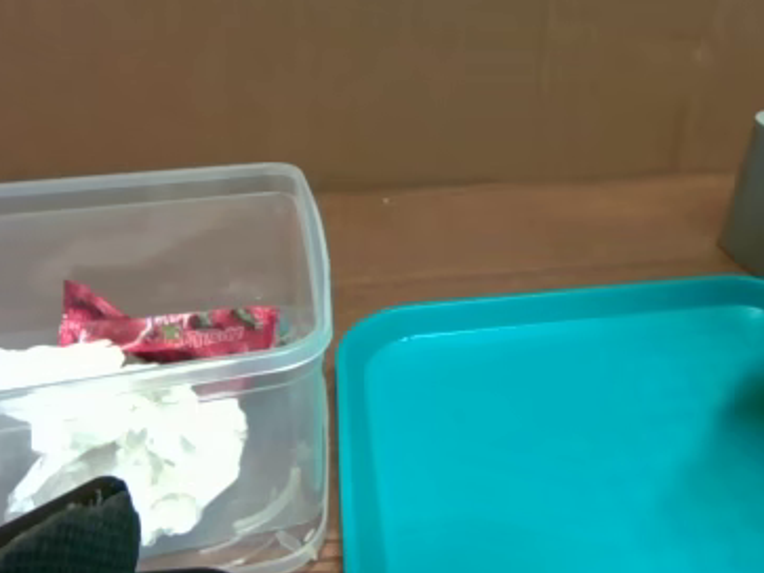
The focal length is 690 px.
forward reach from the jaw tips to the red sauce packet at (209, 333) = 22 centimetres
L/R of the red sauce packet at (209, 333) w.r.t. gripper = left
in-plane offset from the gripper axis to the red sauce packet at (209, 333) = left: 13 centimetres, down: 10 centimetres
